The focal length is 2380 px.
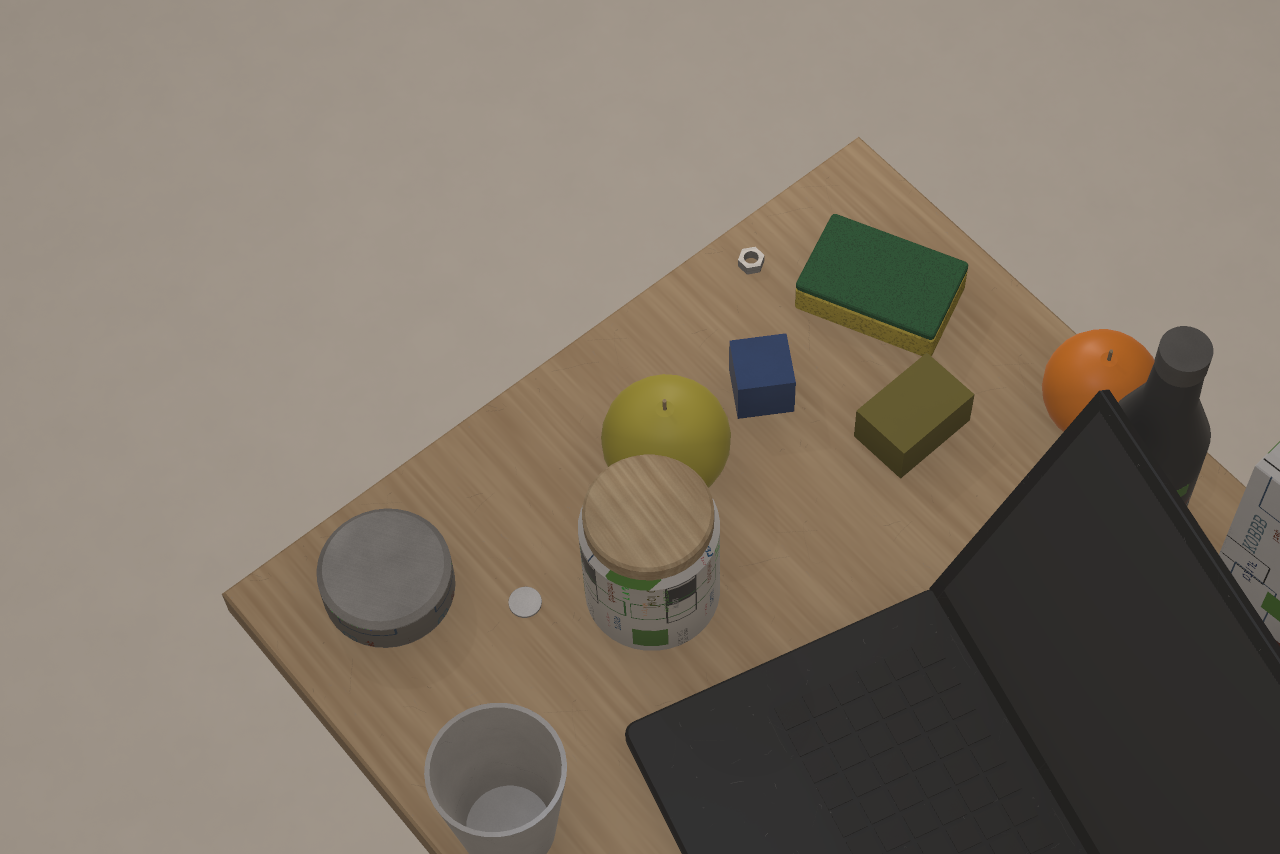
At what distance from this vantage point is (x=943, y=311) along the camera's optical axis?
158.0 centimetres

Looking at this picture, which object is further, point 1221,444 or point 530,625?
point 1221,444

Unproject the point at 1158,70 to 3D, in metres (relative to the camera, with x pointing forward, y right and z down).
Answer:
(2.869, 0.625, -0.429)

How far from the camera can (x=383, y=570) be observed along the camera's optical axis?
1.493 metres

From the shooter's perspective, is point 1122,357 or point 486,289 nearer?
point 1122,357

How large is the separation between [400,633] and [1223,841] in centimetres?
51.1

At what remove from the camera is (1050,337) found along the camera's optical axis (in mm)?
1603

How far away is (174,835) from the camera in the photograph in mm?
2428

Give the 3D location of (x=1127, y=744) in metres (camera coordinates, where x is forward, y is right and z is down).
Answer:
(1.377, 0.282, 0.184)

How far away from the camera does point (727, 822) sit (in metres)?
1.429

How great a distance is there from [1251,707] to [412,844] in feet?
4.200

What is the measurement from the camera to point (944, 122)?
9.319ft

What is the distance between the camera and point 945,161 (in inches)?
110.73

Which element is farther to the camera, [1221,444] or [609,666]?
[1221,444]

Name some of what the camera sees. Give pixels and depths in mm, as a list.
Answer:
- cup (498,779): 1445 mm
- block (762,376): 1551 mm

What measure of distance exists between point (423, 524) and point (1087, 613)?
418 millimetres

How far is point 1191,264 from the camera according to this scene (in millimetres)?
2731

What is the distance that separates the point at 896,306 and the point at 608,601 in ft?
0.978
